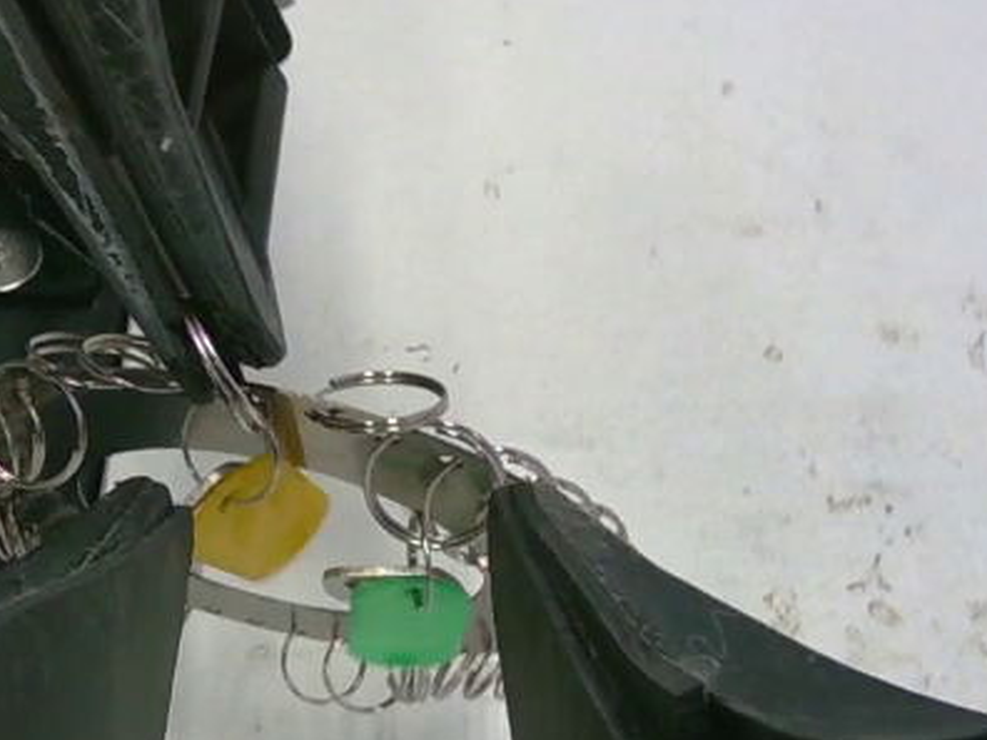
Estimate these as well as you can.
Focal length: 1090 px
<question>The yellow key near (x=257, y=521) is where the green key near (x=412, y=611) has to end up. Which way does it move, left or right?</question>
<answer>left</answer>
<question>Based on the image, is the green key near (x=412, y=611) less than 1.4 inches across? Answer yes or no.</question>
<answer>yes</answer>
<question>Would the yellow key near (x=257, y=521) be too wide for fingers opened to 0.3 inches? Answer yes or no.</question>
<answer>yes</answer>
